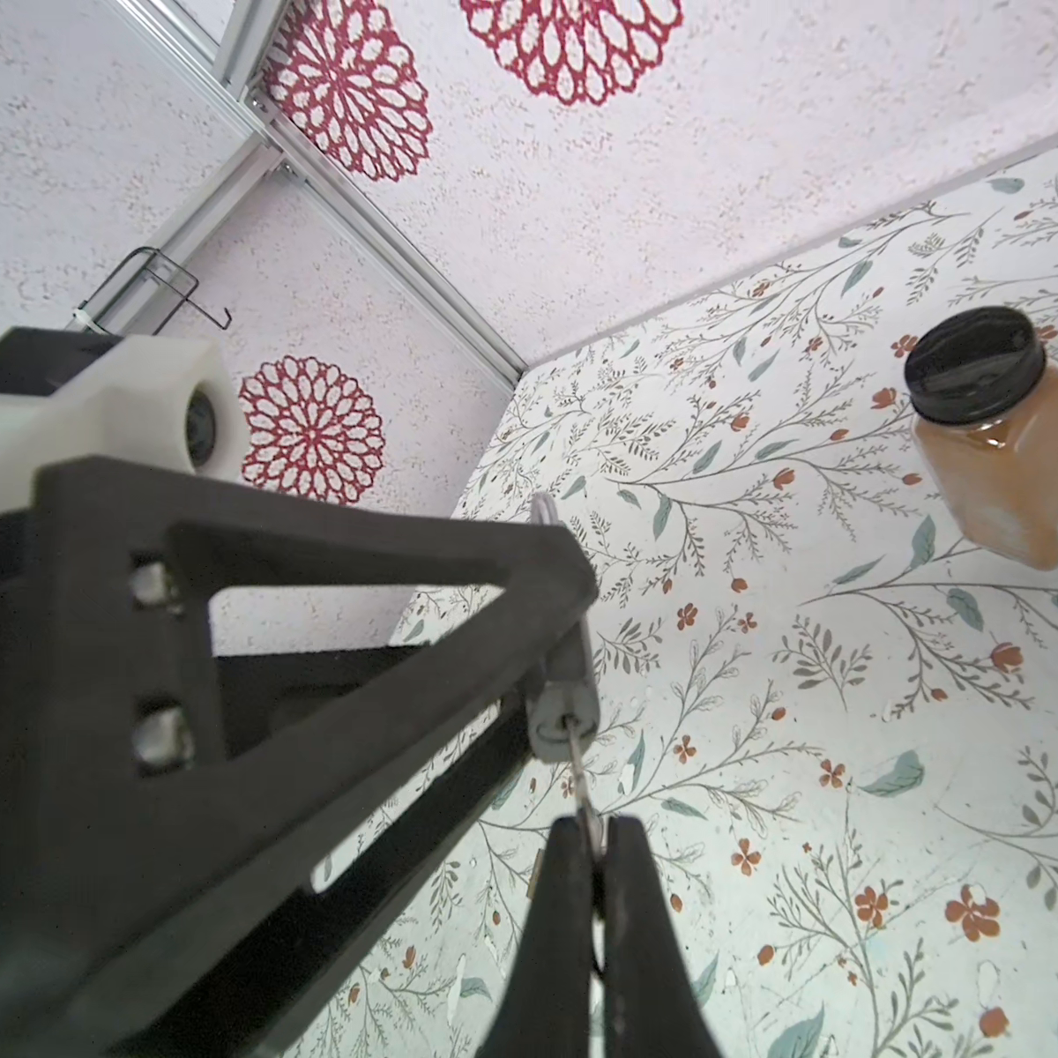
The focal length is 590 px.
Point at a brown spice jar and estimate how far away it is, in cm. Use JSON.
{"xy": [996, 431], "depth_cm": 21.0}
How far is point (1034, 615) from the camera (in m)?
0.251
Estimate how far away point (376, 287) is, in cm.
75.0
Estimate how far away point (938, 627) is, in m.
0.274
